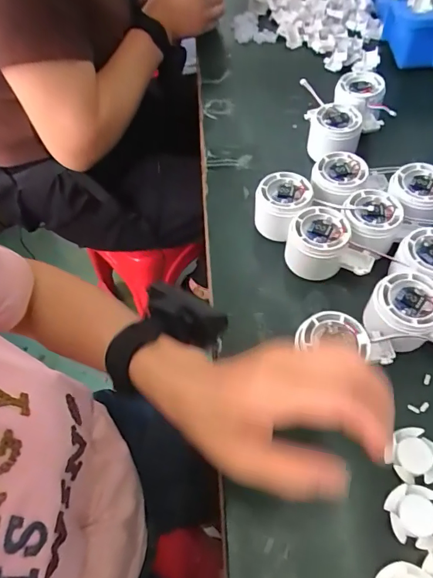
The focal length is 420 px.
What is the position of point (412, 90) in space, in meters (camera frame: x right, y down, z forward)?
(0.281, -0.285, 0.598)

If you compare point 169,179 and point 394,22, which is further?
point 169,179

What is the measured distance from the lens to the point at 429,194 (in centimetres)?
41.8

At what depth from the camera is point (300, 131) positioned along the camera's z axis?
1.786 ft

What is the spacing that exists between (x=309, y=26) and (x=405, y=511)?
660 millimetres

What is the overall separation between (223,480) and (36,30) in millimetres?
479

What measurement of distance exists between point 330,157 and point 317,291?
0.148 metres

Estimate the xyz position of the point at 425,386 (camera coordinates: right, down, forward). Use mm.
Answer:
(182, 85, 365)

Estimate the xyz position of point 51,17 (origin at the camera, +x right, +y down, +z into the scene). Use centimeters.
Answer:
(-17.2, -28.4, 43.6)

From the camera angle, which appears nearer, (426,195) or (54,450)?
(54,450)

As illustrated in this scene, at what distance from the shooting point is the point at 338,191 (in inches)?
16.98

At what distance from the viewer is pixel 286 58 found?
0.633m

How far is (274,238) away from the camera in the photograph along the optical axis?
44.3cm

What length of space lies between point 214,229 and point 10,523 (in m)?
0.338

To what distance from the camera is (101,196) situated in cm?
68.4

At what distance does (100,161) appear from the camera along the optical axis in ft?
2.063

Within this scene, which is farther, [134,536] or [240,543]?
[134,536]

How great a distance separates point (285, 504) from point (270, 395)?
14.2 centimetres

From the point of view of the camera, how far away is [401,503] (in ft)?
1.007

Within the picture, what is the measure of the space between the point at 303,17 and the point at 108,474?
691 millimetres

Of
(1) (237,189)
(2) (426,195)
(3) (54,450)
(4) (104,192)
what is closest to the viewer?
(3) (54,450)

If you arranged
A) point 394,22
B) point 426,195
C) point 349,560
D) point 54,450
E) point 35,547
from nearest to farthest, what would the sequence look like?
point 35,547, point 54,450, point 349,560, point 426,195, point 394,22

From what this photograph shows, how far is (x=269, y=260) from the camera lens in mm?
451
